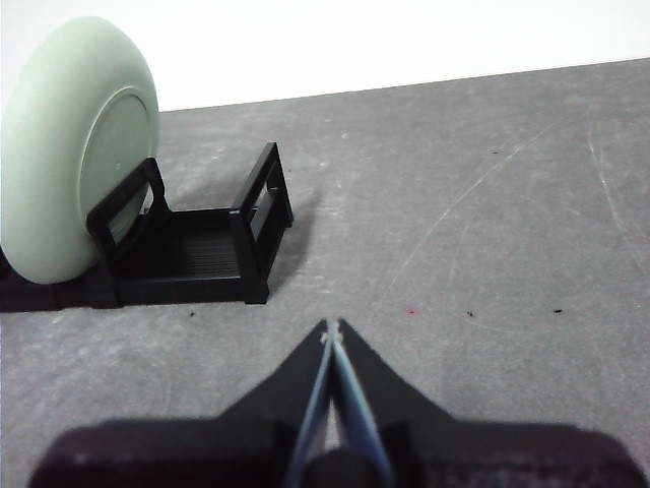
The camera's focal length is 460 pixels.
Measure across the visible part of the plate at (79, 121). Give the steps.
True size ~ 17.3 cm
Opposite edges: (7, 259), (129, 39)
Size in the image = sqrt((129 - 7)**2 + (259 - 39)**2) = 252 px
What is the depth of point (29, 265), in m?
0.300
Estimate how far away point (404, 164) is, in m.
0.500
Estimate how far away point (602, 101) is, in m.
0.563
